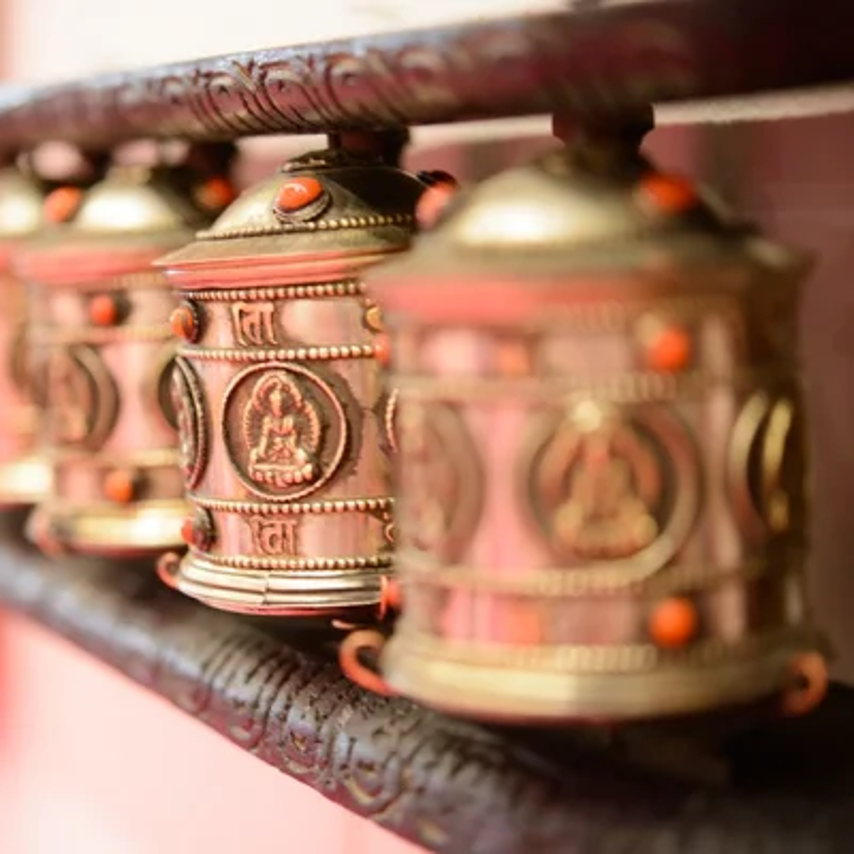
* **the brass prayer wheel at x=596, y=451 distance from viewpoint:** 42.1 centimetres
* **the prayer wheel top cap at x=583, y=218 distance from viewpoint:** 42.4 centimetres
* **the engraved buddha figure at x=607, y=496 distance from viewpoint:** 42.3 centimetres
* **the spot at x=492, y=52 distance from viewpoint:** 44.7 centimetres
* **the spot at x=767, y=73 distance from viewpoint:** 43.0 centimetres
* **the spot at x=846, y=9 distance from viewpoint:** 41.2 centimetres
